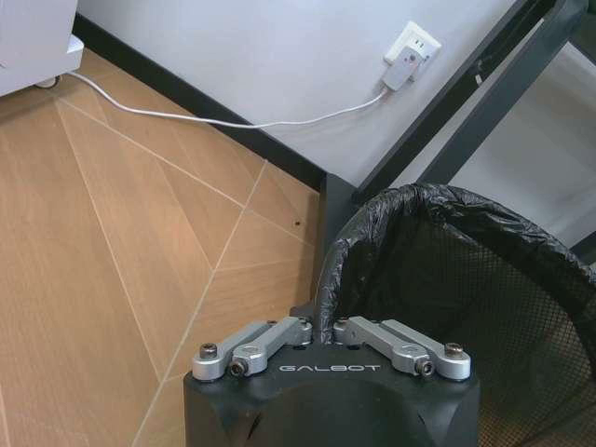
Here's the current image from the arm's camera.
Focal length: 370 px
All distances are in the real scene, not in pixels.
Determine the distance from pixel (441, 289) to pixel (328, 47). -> 66.4 centimeters
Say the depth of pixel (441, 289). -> 27.4 centimeters
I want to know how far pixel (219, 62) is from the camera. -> 82.3 centimeters
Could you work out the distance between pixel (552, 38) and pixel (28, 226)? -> 74.5 centimeters
